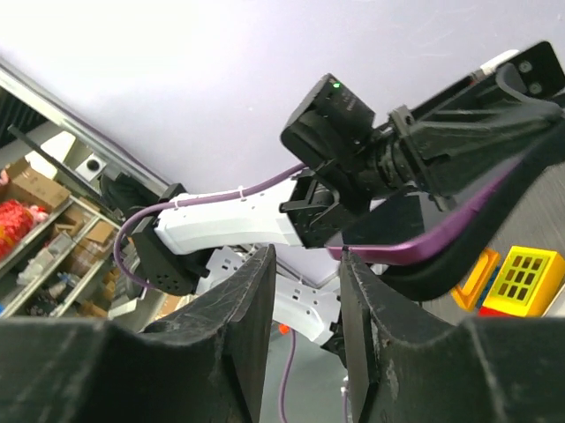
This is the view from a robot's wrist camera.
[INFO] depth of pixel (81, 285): 148.5 inches.
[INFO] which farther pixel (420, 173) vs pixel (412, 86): Pixel (412, 86).
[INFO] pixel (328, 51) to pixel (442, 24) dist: 7.1 inches.
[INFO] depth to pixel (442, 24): 22.2 inches.
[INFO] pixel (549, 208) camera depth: 21.0 inches.
